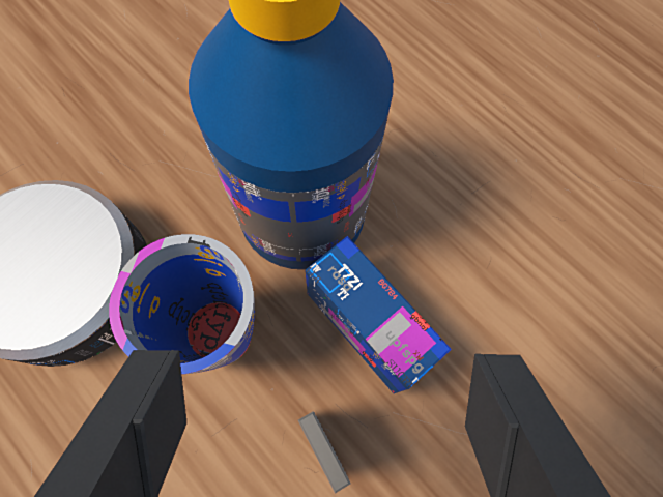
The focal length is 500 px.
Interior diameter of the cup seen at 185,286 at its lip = 4.4 cm
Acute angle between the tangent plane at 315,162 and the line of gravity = 33 deg
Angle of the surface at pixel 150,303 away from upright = 7 deg
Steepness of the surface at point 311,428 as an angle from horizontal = 1 deg
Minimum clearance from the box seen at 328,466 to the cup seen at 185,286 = 3.4 cm
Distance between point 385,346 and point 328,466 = 5.1 cm
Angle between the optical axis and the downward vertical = 19 deg
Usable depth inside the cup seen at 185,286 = 7.0 cm
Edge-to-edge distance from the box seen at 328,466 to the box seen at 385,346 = 3.4 cm
